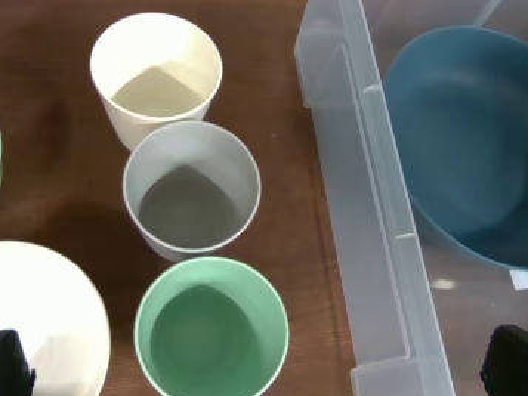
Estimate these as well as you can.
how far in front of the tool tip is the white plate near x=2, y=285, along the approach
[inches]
~6.3 in
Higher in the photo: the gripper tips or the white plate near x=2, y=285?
the white plate near x=2, y=285
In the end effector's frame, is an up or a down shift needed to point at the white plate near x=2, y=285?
down
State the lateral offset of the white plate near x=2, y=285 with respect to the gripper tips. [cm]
15.6 cm left
